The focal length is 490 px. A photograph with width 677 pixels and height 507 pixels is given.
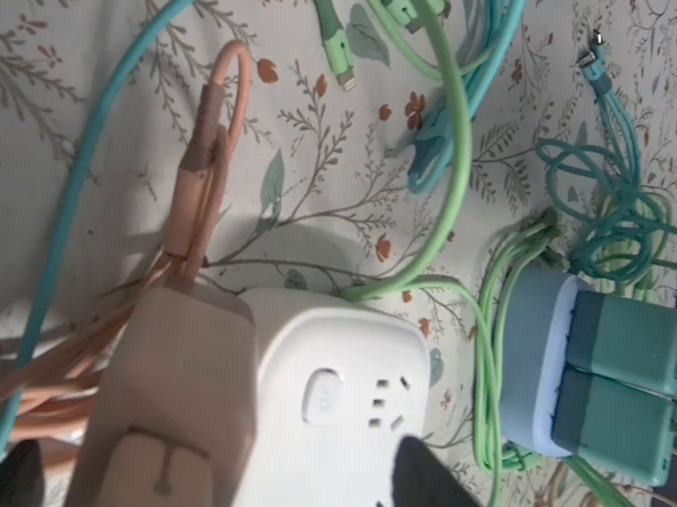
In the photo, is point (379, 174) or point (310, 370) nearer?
point (310, 370)

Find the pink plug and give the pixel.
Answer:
[166, 432]

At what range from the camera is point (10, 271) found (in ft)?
0.351

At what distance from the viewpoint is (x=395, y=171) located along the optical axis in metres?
0.229

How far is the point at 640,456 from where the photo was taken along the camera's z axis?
303 mm

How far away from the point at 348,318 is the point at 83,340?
3.25 inches

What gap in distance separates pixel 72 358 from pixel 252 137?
85 millimetres

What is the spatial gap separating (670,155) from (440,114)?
19.14 inches

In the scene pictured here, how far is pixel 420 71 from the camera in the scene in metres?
0.232

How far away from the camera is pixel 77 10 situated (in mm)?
108

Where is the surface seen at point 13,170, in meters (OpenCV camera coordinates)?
(-0.078, -0.018, 0.103)

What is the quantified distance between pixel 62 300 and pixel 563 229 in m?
0.362

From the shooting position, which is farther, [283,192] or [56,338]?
[283,192]

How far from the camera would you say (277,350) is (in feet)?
0.472

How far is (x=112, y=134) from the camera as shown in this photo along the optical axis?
0.400 feet

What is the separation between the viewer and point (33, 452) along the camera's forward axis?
84 millimetres

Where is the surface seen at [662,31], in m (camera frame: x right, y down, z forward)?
(0.296, -0.202, 0.536)

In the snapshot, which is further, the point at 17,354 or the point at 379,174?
the point at 379,174
